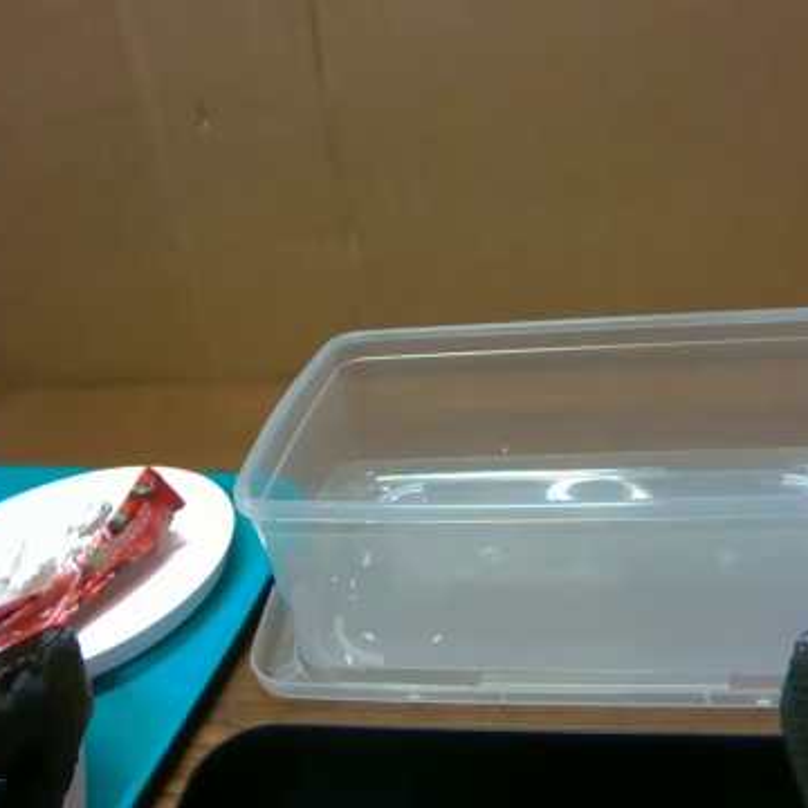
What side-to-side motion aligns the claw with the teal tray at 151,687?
Should be 5.2 inches to the left.

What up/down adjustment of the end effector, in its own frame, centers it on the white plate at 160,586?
Go 7.3 inches down.

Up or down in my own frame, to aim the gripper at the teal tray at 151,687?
You'd move down.

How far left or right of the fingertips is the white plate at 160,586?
From here, 5.9 inches to the left.

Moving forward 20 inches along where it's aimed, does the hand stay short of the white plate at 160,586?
Nope.

